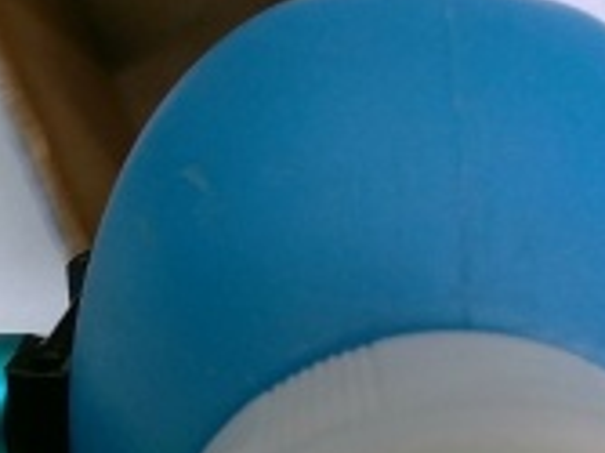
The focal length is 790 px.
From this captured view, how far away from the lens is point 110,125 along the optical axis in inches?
13.69

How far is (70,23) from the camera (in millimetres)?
344

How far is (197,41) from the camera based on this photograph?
0.384 metres

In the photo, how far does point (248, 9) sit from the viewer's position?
0.383m

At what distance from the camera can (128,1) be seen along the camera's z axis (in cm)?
38.1

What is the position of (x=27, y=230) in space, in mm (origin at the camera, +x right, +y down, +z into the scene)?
(-141, 2, 399)

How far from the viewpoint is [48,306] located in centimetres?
40.5

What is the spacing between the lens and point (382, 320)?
0.077 m

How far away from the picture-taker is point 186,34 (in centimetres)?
38.4

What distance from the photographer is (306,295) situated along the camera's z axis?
79 millimetres
